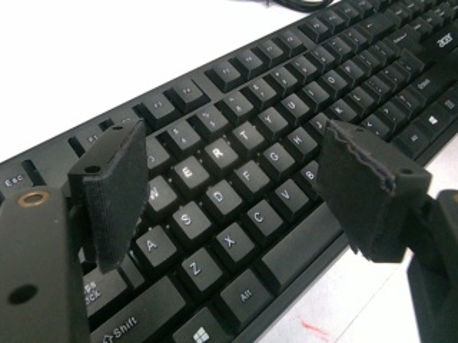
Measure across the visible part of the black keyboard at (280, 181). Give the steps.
Physical span ≈ 13.4 cm
Edges: (220, 57), (324, 271)
Span in pixels = √((324 - 220)² + (271 - 57)²) = 238 px
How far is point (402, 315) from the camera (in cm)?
14.9
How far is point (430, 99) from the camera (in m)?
0.208
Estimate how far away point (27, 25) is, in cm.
20.4
